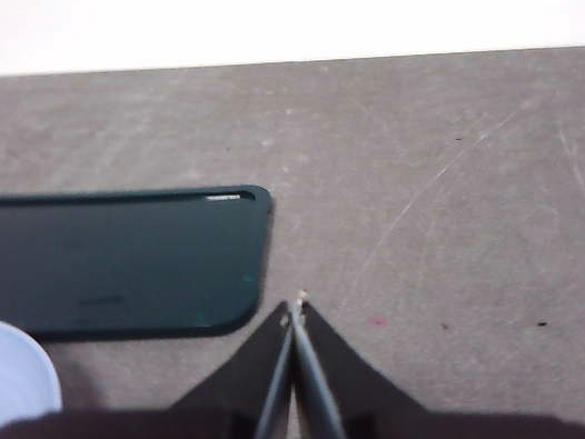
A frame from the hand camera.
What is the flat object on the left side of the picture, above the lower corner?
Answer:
A dark tray.
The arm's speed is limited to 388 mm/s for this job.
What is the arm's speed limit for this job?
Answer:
388 mm/s
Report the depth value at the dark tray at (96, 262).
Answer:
345 millimeters
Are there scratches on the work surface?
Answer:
Yes, there are.
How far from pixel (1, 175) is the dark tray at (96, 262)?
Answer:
209 millimeters
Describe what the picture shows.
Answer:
A gripper points over a scratched, grey-brown surface with a dark rectangular tray on the left and part of a pale, rounded object in the lower left corner.
